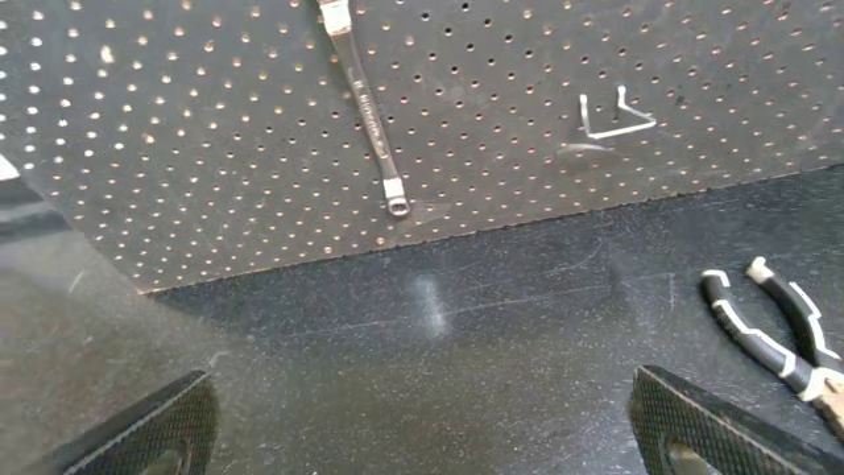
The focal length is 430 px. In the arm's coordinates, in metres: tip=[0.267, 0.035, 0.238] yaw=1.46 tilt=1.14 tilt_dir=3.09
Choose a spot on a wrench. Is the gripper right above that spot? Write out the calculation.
Wrench: at (369, 112)
Where the gripper would land: below the image
Error right in the image ≈ -0.058 m
Error up in the image ≈ 0.230 m
Image right, in the arm's axes = (cos(yaw), sin(yaw)) = (cos(1.46), sin(1.46)) = (0.111, 0.994)
Image up, in the arm's axes = (-sin(yaw), cos(yaw)) = (-0.994, 0.111)
Move = error right × image right + error up × image up = -0.058 × (0.111, 0.994) + 0.230 × (-0.994, 0.111) = (-0.235, -0.032) m
Target = tip + move = (0.267, 0.035) + (-0.235, -0.032) = (0.032, 0.003) m
Distance to move = √((-0.235)² + (-0.032)²) = 0.237 m
Lined up (within 0.02 m)? 0.237 ≥ 0.02, so no
